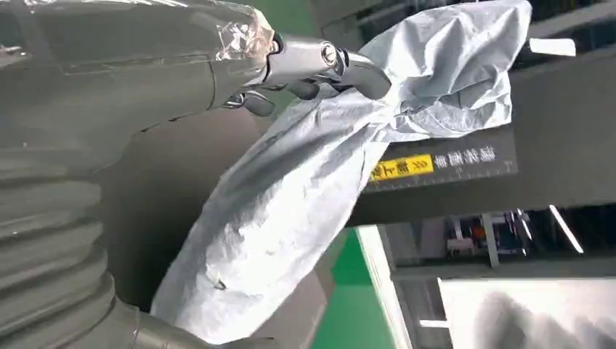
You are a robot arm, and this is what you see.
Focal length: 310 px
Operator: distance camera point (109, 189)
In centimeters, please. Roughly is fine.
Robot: 23 centimeters
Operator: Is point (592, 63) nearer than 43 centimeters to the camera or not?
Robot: yep
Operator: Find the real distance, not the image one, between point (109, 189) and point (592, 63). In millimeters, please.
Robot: 418 millimeters
